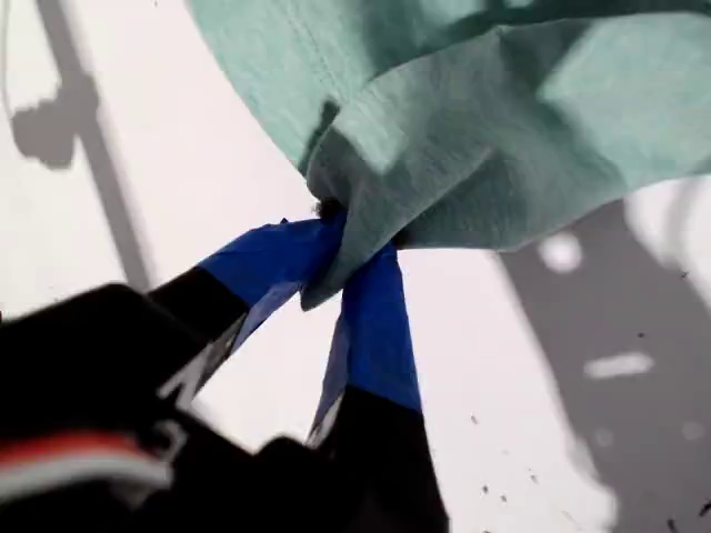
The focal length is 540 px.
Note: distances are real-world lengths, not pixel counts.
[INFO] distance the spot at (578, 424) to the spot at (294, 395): 15.7 cm
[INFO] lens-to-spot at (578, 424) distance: 21.6 cm
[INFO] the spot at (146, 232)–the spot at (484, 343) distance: 21.3 cm
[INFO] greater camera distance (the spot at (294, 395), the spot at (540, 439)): the spot at (294, 395)
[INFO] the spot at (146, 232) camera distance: 32.9 cm
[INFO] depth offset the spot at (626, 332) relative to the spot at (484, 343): -3.7 cm
